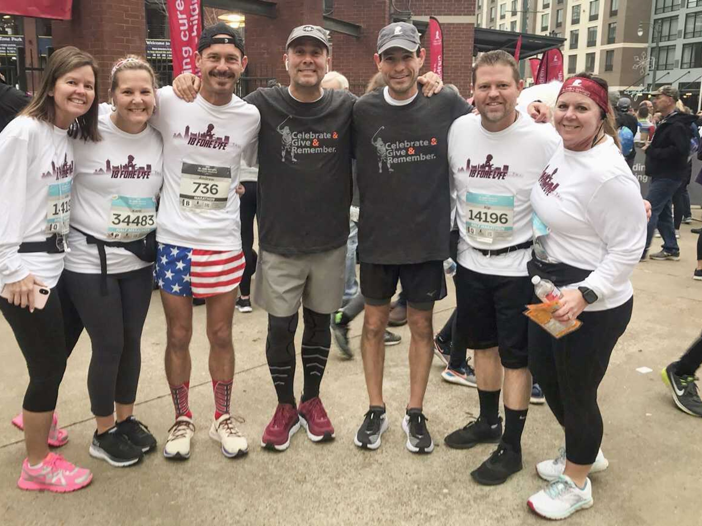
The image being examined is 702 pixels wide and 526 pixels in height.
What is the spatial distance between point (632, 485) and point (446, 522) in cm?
96

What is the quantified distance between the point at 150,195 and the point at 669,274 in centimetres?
619

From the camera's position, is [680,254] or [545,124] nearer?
[545,124]

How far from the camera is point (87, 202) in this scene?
8.98 feet

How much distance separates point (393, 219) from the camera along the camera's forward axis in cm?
307

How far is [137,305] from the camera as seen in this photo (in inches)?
114

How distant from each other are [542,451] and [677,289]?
405 centimetres

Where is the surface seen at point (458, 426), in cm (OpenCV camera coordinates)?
(60, 91, 346)

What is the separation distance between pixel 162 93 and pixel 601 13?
2518 inches

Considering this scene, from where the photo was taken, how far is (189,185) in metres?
2.88

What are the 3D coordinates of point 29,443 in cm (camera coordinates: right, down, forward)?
(-143, 80, 270)

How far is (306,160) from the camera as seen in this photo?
9.86ft

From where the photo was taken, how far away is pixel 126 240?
2.79 meters

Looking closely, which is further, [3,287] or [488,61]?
[488,61]

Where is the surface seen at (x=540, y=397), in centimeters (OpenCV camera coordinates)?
(115, 82, 379)

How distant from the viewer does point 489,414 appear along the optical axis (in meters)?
3.26

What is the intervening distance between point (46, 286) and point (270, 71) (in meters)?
11.0

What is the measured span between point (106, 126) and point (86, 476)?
63.0 inches

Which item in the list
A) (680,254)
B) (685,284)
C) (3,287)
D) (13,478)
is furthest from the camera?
(680,254)

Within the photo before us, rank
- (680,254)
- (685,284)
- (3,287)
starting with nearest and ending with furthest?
(3,287) → (685,284) → (680,254)

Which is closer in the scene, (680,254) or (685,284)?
(685,284)

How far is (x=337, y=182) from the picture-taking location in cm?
309

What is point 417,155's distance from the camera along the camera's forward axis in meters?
3.01
